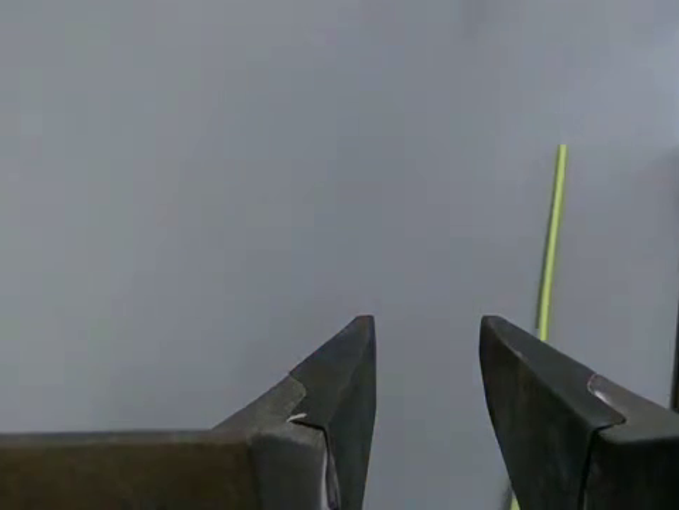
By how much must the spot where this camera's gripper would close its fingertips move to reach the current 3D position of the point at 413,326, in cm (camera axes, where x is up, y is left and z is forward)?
(-2.0, -2.0, 14.4)

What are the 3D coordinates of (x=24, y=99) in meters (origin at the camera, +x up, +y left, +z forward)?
(0.064, 0.129, 0.203)

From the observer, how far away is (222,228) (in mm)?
224

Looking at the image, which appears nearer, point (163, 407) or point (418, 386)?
point (163, 407)

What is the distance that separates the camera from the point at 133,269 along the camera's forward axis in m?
0.209

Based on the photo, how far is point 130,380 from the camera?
0.203m

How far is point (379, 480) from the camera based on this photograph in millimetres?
234

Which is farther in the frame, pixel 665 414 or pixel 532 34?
pixel 532 34

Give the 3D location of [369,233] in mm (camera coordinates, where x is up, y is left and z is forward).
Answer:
(12, -17, 249)

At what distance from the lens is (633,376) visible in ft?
1.006

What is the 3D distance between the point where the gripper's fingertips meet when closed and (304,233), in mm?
138

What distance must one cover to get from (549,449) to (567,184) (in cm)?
28.1

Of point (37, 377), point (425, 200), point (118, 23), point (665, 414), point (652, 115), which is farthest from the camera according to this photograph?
point (652, 115)

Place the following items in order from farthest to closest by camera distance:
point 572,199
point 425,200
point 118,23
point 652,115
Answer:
point 652,115 > point 572,199 > point 425,200 > point 118,23

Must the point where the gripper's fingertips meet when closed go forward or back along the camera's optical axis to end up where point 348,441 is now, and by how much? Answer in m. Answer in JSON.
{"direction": "back", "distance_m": 0.038}

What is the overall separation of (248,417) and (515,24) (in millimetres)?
331

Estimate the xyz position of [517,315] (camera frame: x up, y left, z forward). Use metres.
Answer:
(-0.038, -0.112, 0.277)

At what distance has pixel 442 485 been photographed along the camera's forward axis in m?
0.246

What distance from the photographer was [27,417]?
190mm

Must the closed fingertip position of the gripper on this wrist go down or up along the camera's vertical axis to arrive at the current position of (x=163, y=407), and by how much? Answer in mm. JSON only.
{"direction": "down", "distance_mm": 46}

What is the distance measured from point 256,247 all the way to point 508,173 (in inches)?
6.63

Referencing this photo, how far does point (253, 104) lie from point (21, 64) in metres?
0.094

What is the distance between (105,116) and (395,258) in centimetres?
15.3

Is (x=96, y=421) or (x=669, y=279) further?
(x=669, y=279)

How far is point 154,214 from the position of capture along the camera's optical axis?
0.214 meters

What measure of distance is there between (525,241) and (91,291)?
0.788 ft

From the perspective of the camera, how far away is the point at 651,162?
34.1 cm
